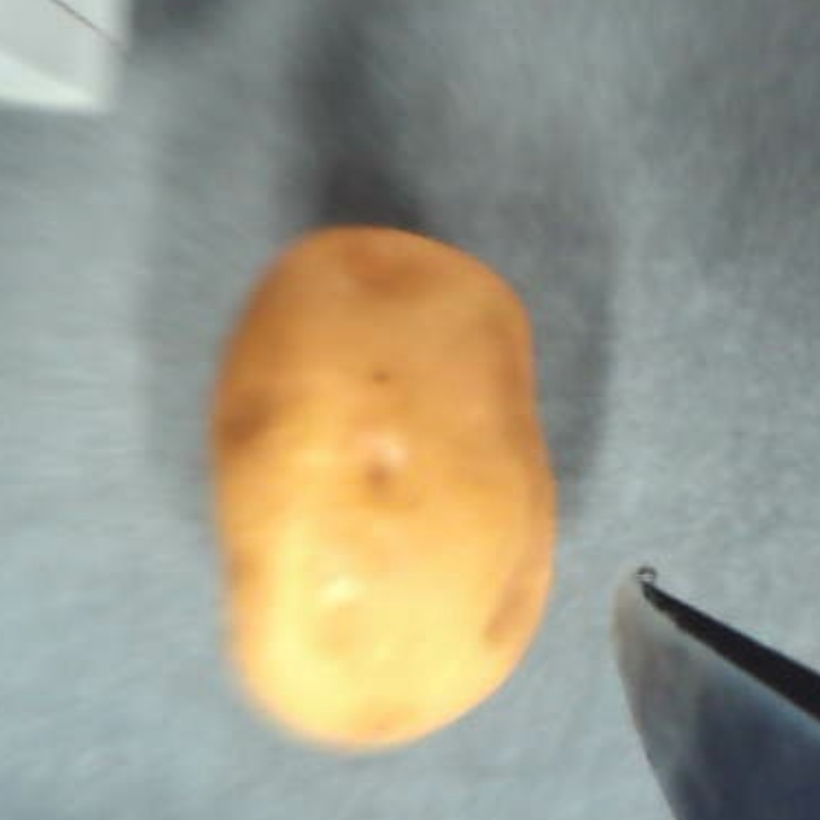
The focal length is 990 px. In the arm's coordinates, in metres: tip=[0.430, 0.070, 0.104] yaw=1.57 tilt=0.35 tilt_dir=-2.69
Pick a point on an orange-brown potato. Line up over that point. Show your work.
Orange-brown potato: pixel (382, 483)
Going straight down, the gripper lands at: (304, 569)
Gap right in the image ≈ 0.012 m
Gap up in the image ≈ 0.014 m
Image right, in the arm's axes = (cos(yaw), sin(yaw)) = (cos(1.57), sin(1.57)) = (0.001, 1.000)
Image up, in the arm's axes = (-sin(yaw), cos(yaw)) = (-1.000, 0.001)
Move = gap right · image right + gap up · image up = 0.012 · (0.001, 1.000) + 0.014 · (-1.000, 0.001) = (-0.014, 0.012) m
Target = tip + move = (0.430, 0.070) + (-0.014, 0.012) = (0.416, 0.082) m
Distance to move = √((-0.014)² + 0.012²) = 0.018 m
Lined up before the move (within 0.02 m)? 0.018 < 0.02, so yes
